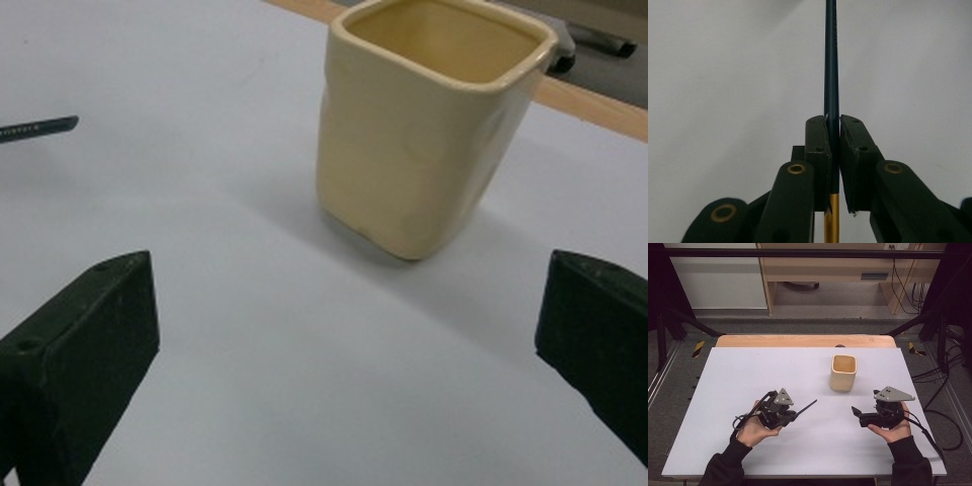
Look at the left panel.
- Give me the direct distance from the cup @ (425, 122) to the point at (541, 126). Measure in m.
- 0.215 m
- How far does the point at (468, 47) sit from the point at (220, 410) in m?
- 0.210 m
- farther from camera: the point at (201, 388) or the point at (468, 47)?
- the point at (468, 47)
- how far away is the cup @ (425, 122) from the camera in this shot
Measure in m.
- 0.175 m
